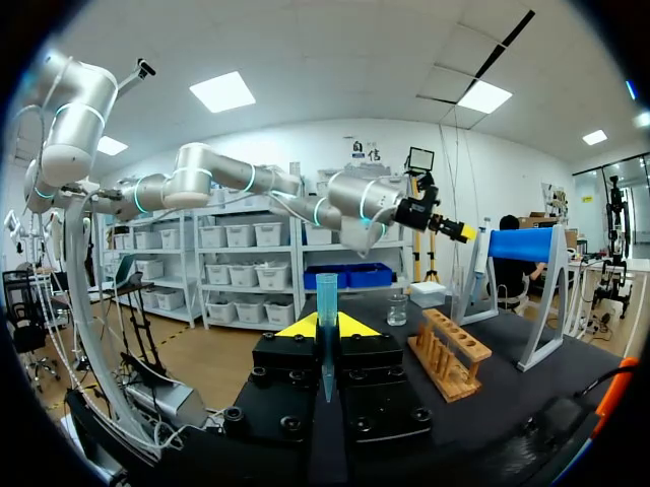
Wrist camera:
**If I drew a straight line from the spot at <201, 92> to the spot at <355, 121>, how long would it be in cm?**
200 cm

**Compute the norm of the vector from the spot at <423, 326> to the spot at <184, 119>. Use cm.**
322 cm

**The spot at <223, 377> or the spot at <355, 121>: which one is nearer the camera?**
the spot at <223, 377>

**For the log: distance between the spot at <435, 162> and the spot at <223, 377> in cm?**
335 cm

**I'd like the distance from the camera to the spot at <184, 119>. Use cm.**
205 cm

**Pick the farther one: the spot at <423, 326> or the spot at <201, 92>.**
the spot at <201, 92>

